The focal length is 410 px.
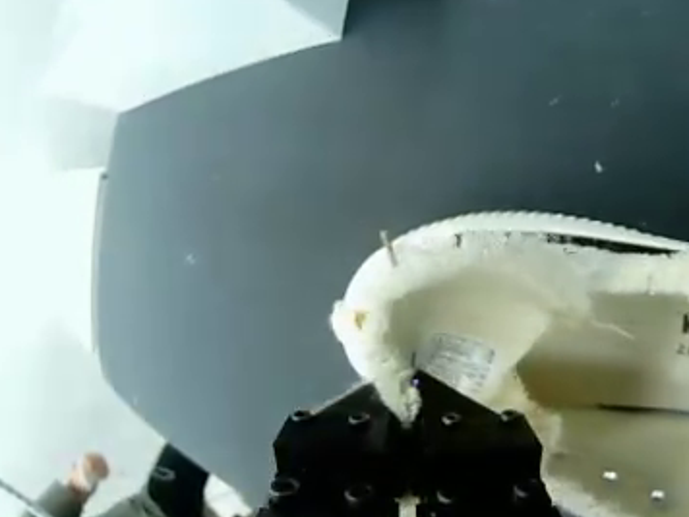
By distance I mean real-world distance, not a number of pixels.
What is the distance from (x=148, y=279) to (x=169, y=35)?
25.0 cm

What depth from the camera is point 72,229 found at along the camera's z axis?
0.952 meters

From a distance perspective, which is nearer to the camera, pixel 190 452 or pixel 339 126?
pixel 339 126

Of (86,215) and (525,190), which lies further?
(86,215)

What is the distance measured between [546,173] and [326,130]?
0.147 m

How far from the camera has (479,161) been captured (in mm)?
205

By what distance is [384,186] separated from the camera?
0.238m

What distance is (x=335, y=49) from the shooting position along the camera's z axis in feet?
0.867

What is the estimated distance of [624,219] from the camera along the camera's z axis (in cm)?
16.2

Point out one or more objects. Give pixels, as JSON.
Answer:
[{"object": "tongue", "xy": [422, 355]}]

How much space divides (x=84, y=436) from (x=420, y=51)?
1690 mm

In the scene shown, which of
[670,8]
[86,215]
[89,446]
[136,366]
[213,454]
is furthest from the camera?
[89,446]

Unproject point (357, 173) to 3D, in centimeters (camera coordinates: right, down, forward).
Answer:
(0.7, -5.3, 25.0)

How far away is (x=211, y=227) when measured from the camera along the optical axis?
13.19 inches

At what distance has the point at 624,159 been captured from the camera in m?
0.161

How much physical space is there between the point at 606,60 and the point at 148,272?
0.440 meters

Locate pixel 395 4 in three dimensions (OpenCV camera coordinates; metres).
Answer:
(0.030, -0.171, 0.237)

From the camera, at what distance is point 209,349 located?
337mm
